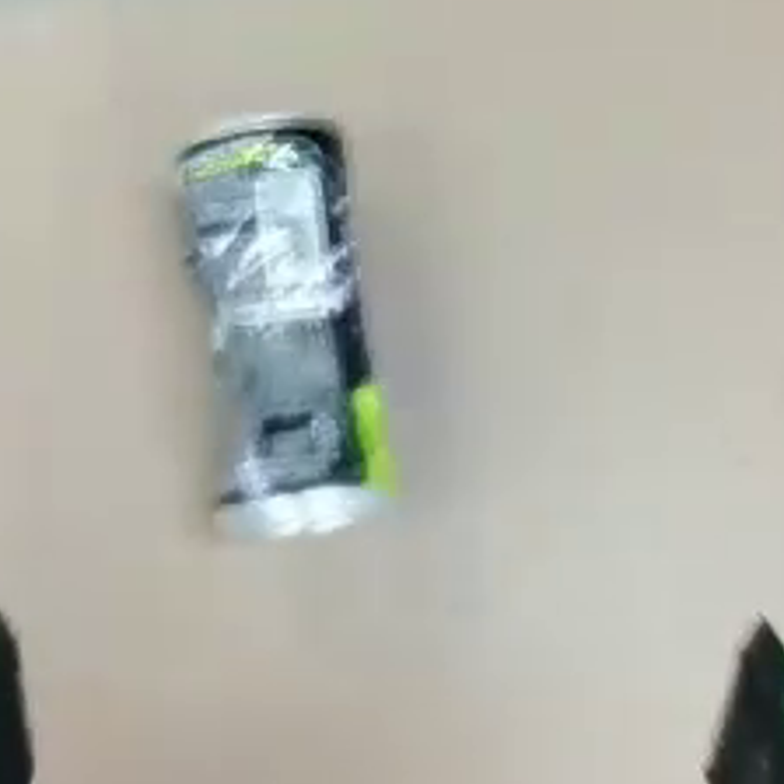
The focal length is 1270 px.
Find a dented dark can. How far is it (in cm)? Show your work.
Position in the image: (264, 180)
Endpoints: (262, 117), (310, 534)
Apparent size = sqrt((310 - 262)^2 + (534 - 117)^2) = 420 px
Real size ≈ 12.0 cm
Distance from the camera = focal length * real size / apparent size = 1270 * 12.0 / 420 = 36.3 cm
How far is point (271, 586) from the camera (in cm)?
38.1
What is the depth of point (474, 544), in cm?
38.0
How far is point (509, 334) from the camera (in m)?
0.393
